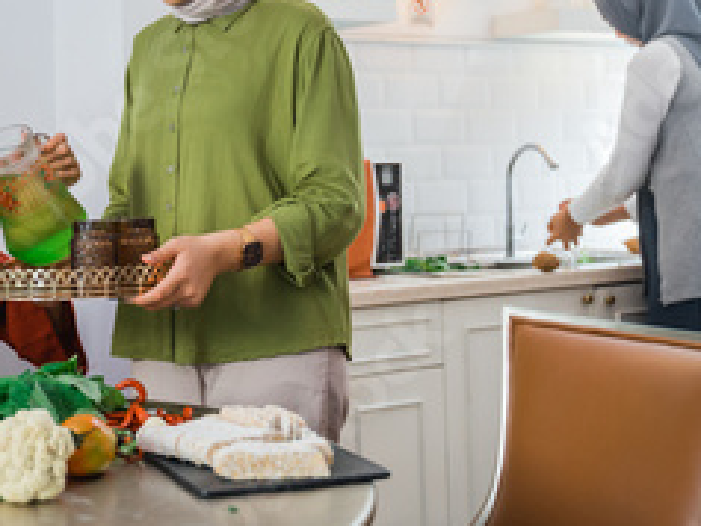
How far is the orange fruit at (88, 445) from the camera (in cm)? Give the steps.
Edges: (87, 413), (87, 476)
True size ≈ 6.3 cm
Size in pixels = 476 − 413 = 63 px
Focal length ≈ 1190 px
Distance from the camera = focal length × true size ÷ size in pixels = 1190 × 6.3 ÷ 63 = 119.0 cm
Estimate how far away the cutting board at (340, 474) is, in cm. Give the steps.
Edges: (167, 477), (388, 471)
True size ≈ 21.3 cm
Size in pixels = √((388 − 167)² + (477 − 471)²) = 221 px
Distance from the camera = focal length × true size ÷ size in pixels = 1190 × 21.3 ÷ 221 = 114.7 cm
